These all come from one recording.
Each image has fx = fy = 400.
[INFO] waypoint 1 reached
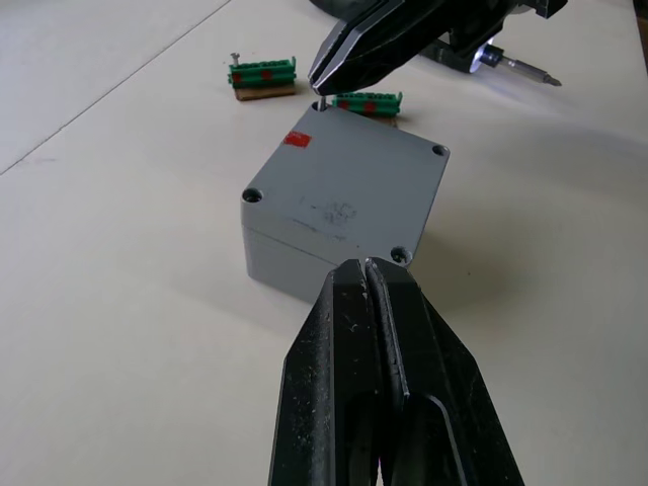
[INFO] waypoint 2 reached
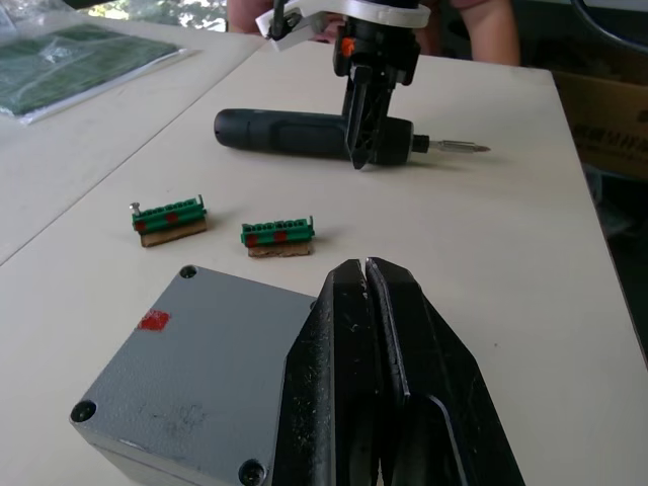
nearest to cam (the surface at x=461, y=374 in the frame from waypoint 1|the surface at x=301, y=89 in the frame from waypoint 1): the surface at x=461, y=374 in the frame from waypoint 1
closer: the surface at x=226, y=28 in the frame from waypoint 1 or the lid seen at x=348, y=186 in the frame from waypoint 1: the lid seen at x=348, y=186 in the frame from waypoint 1
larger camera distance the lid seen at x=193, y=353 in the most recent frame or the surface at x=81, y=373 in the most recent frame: the surface at x=81, y=373 in the most recent frame
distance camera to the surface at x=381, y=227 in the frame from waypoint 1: 15.7 cm
